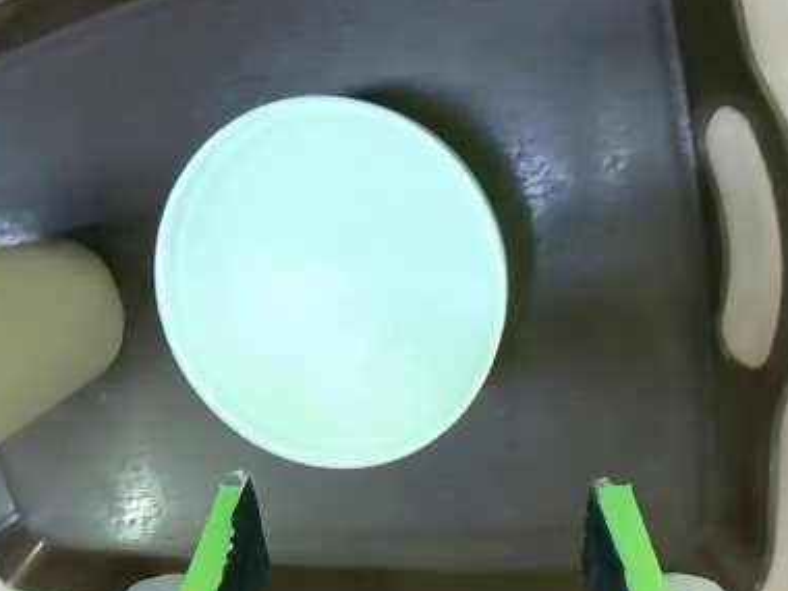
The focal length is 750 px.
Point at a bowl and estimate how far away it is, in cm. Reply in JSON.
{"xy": [330, 303], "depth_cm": 27.0}
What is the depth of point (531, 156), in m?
0.252
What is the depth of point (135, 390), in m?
0.323
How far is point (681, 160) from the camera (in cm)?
23.9
